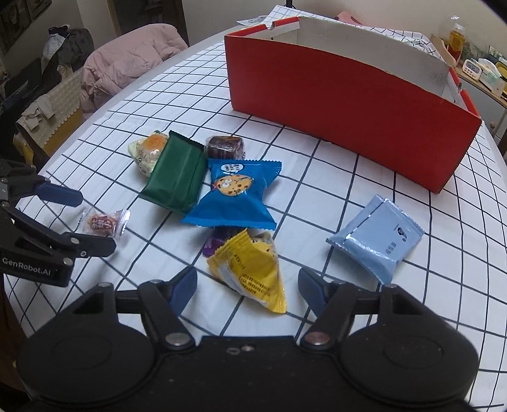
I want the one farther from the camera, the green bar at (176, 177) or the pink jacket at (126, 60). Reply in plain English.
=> Between the pink jacket at (126, 60) and the green bar at (176, 177), the one that lies farther from the camera is the pink jacket.
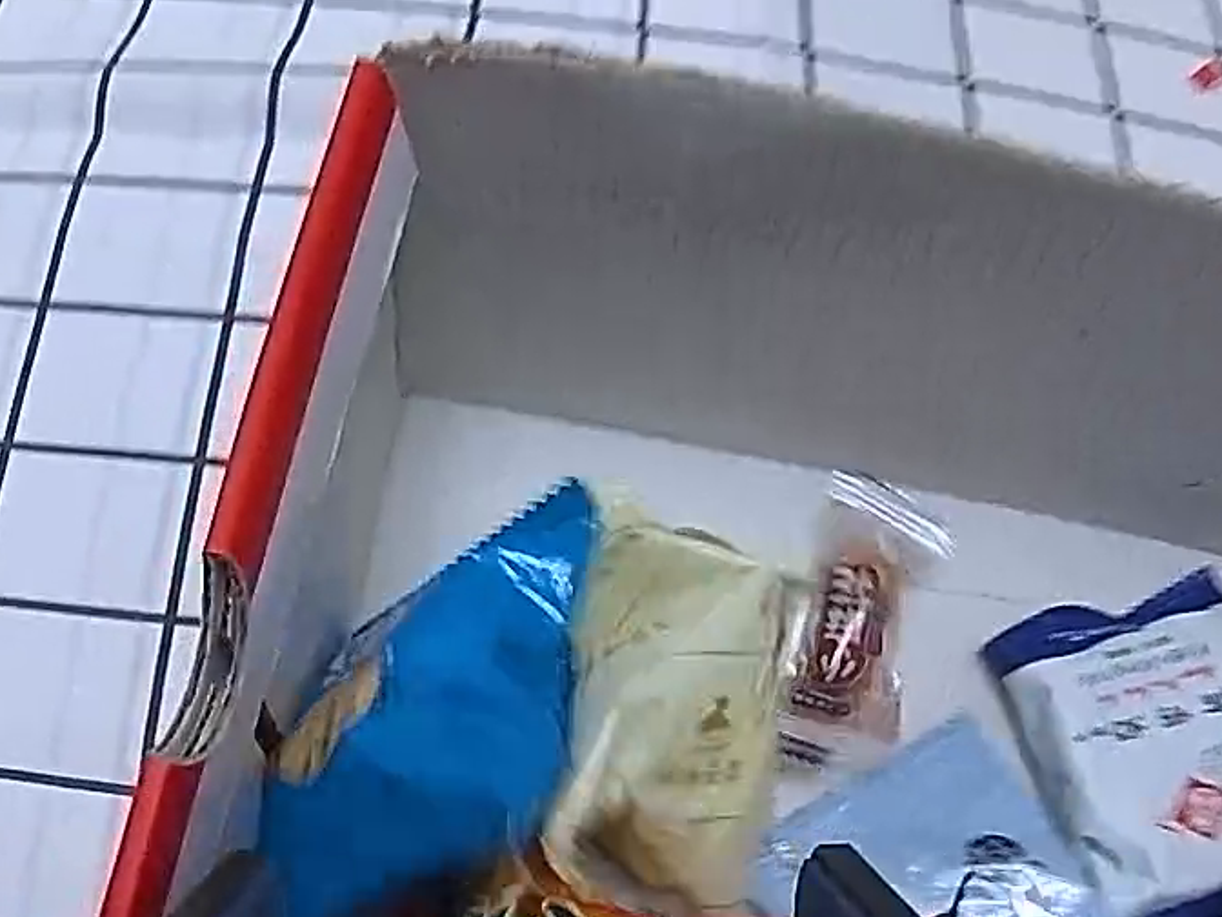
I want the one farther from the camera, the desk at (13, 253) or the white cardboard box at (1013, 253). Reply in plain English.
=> Between the white cardboard box at (1013, 253) and the desk at (13, 253), the one that lies farther from the camera is the desk.
